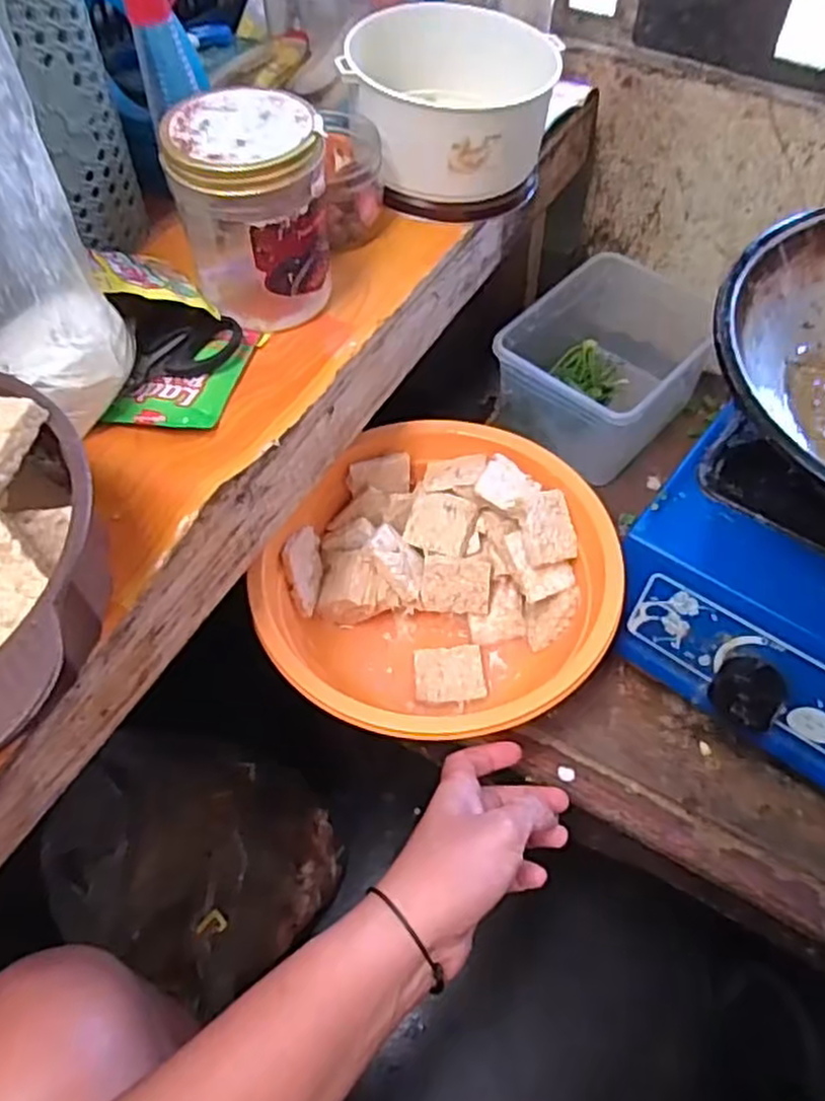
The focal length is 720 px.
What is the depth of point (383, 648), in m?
0.523
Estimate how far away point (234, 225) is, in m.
0.406
